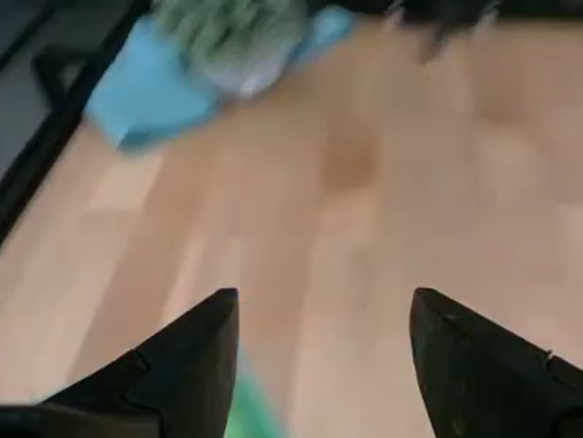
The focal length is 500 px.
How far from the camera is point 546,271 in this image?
35.5cm

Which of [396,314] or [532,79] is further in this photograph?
[532,79]

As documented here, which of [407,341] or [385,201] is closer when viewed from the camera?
[407,341]

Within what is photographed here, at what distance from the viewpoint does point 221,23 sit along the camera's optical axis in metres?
0.43

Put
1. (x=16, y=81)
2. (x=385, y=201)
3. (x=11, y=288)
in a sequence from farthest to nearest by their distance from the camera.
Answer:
(x=16, y=81) → (x=385, y=201) → (x=11, y=288)

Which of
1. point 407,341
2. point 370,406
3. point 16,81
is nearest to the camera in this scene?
point 370,406

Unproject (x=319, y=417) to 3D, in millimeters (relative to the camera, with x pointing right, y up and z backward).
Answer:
(16, -114, -288)

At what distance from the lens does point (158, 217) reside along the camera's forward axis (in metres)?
0.40

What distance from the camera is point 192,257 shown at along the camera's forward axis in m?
0.37

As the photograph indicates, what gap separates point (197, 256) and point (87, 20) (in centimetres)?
255.9

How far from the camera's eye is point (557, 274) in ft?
1.16

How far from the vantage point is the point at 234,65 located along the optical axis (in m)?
0.47

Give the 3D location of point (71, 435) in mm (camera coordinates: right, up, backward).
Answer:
(-17, -16, -37)

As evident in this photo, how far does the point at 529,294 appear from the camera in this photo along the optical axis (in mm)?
342

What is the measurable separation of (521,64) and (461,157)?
0.18 m

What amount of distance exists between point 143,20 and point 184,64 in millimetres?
118

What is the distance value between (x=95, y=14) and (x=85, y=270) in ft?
8.47

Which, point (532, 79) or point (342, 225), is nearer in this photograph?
point (342, 225)

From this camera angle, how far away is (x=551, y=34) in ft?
1.90

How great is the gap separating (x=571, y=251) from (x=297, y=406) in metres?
0.23

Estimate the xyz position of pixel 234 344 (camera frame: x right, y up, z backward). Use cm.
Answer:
(-1.1, -2.4, -9.5)

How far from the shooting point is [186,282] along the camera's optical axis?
0.36m

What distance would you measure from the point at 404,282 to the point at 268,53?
9.91 inches
